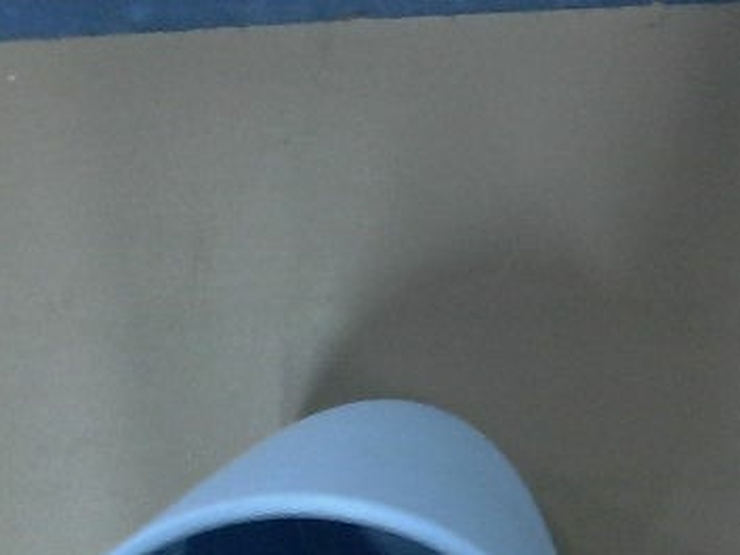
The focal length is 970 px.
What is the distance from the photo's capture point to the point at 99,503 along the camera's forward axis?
0.233m

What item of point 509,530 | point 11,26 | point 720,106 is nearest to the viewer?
point 509,530

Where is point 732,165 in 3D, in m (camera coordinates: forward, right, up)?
(0.202, 0.077, 0.024)

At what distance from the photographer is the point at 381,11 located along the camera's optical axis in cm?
20.9

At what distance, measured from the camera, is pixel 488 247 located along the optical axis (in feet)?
0.696

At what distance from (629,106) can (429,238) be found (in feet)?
0.168

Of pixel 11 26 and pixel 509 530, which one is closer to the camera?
pixel 509 530

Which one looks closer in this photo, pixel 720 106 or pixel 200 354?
pixel 720 106

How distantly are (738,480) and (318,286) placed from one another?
0.104 meters

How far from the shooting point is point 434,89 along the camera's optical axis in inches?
8.27

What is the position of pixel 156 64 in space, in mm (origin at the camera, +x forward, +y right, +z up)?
(218, -46, 46)

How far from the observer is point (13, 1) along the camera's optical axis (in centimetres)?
22.1

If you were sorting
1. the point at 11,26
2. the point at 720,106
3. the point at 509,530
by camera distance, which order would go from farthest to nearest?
the point at 11,26, the point at 720,106, the point at 509,530

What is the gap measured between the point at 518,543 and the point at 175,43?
131 mm

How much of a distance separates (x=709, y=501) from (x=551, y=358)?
0.049 m

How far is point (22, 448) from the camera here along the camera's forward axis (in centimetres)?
23.4

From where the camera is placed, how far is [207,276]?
223 millimetres

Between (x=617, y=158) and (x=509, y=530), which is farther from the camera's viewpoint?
(x=617, y=158)

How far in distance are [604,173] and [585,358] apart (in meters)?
0.041

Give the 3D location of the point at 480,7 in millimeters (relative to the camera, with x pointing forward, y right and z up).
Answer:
(206, 23, 57)

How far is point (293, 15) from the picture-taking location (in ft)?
0.697

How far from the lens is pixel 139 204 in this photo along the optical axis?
0.223m

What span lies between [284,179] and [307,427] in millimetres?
60
